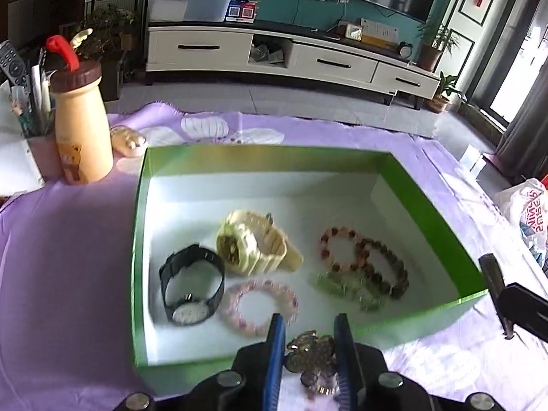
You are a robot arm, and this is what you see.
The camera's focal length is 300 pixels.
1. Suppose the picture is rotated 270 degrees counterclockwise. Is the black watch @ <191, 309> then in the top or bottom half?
top
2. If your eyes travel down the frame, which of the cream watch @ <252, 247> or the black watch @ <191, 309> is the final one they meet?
the black watch
